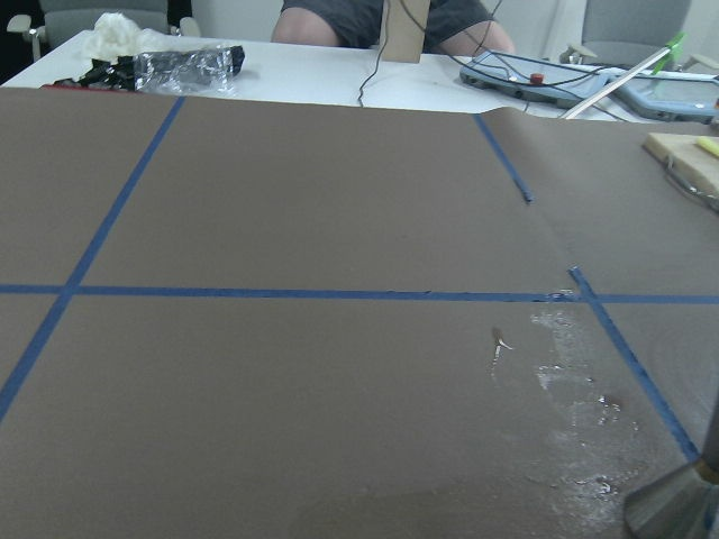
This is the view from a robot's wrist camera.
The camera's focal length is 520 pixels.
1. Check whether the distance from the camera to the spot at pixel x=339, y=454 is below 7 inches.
no
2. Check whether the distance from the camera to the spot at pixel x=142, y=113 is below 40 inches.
yes
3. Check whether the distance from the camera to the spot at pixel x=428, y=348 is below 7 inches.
no
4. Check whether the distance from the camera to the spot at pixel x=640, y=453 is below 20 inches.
yes
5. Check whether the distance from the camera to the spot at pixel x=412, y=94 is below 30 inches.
no
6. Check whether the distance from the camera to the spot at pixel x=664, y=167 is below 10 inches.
no
